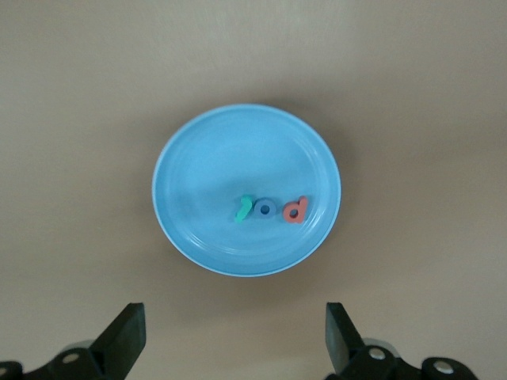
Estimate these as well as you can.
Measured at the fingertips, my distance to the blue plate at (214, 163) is 19.4 cm.
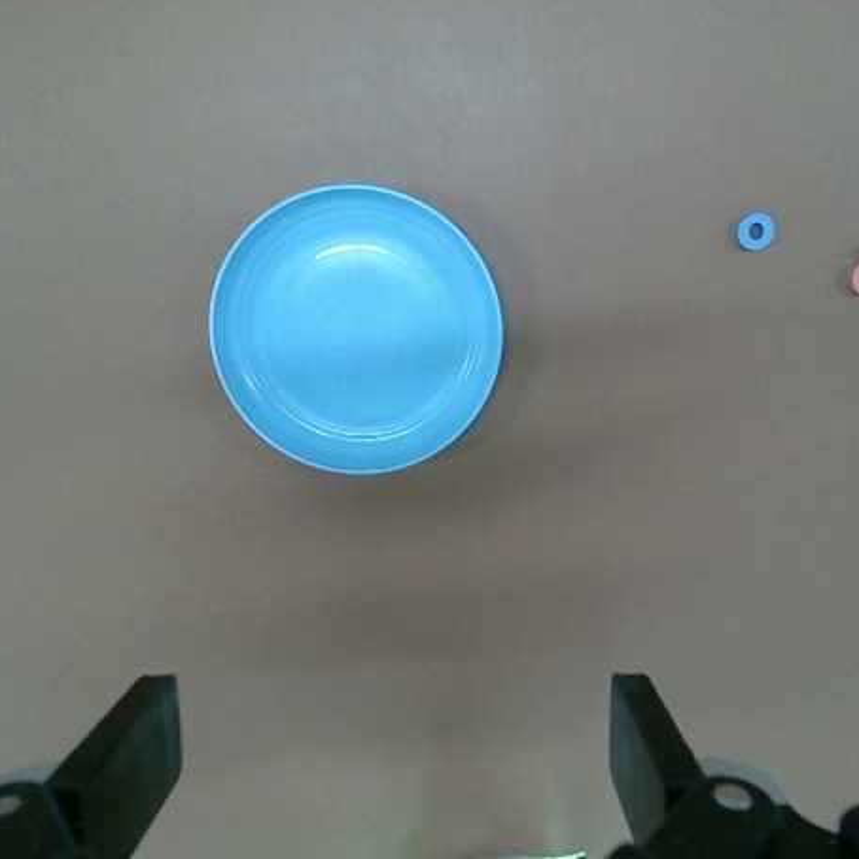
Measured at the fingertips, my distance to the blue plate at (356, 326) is 37.3 cm.
